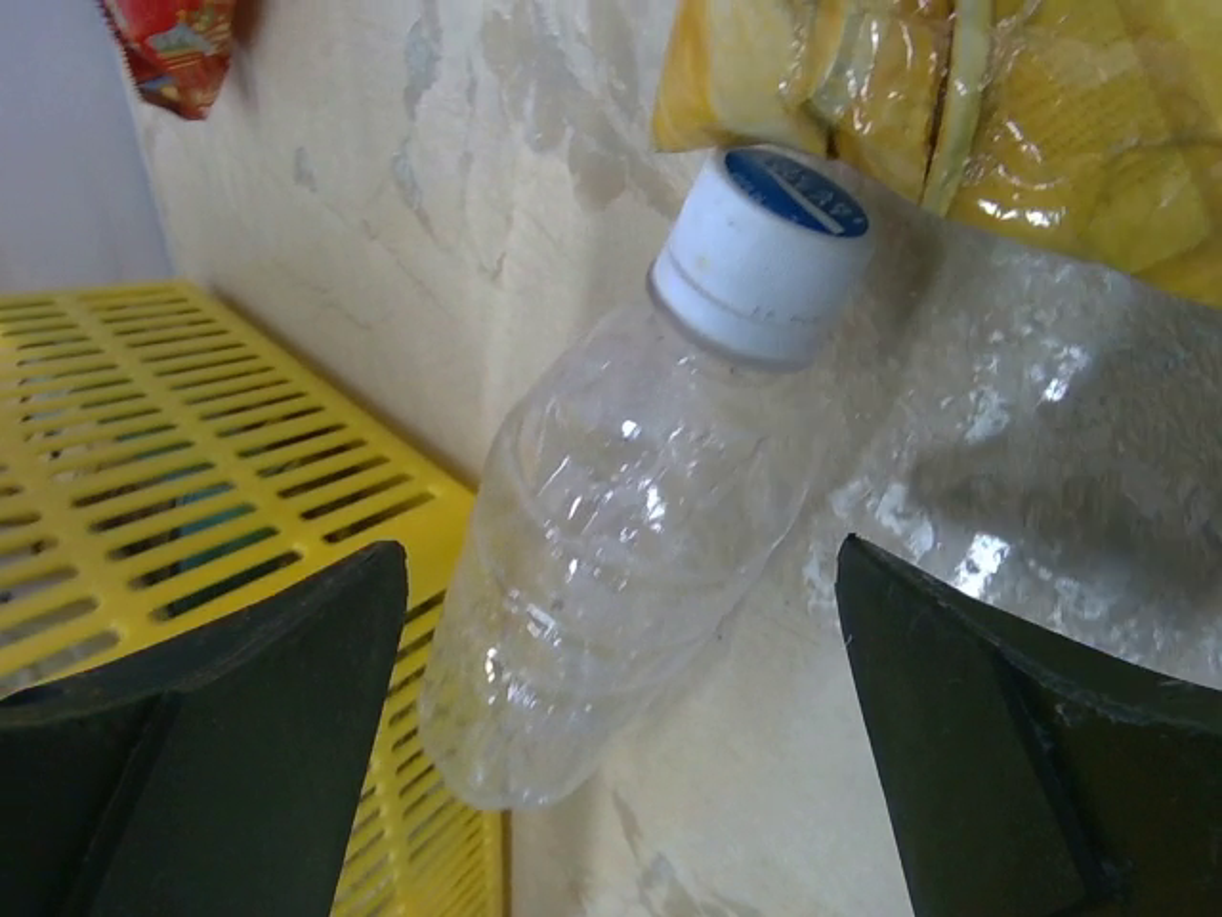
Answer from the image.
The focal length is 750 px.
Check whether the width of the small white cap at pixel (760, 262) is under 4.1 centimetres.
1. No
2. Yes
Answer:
2.
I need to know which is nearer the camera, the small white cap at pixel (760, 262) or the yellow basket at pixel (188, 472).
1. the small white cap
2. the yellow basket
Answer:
1.
